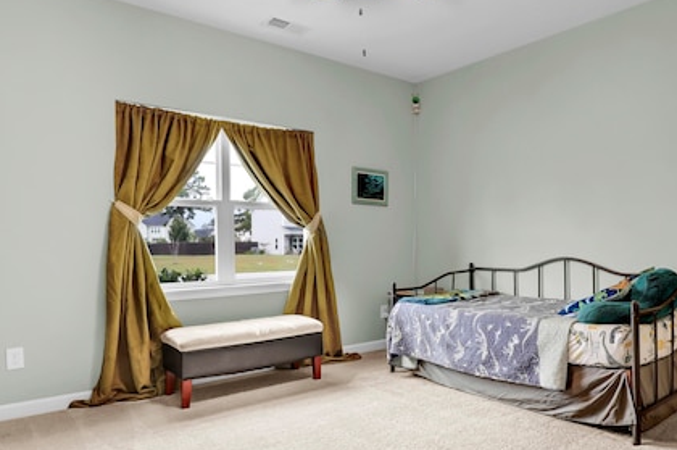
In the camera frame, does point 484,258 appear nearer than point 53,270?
No

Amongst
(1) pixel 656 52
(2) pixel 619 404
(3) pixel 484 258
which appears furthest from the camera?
(3) pixel 484 258

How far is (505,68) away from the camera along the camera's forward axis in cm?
420

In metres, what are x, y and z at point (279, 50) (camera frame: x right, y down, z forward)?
(-0.47, -1.45, 4.30)

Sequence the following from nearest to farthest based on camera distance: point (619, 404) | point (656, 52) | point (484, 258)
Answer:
point (619, 404) → point (656, 52) → point (484, 258)

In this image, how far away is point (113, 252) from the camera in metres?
3.49

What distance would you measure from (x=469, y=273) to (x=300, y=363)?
1703 mm

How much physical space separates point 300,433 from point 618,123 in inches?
117

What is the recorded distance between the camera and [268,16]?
3743mm

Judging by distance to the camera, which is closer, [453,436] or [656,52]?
[453,436]

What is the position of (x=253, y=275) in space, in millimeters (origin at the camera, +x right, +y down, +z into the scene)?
(-690, 426, 4275)

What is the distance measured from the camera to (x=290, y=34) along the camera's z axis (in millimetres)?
4044

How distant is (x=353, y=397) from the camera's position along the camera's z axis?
10.8 ft

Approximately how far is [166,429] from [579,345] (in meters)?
2.35

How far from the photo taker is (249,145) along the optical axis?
4.12 metres

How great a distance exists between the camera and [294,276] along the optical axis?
172 inches

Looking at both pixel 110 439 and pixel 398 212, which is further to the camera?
pixel 398 212

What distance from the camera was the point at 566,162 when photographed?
3698 mm

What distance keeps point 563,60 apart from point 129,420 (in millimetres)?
3900

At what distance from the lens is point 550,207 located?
3807mm

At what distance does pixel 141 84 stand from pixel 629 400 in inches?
144

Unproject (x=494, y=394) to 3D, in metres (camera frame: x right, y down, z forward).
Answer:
(1.01, 1.10, 3.07)

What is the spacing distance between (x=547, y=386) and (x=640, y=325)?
0.62 meters
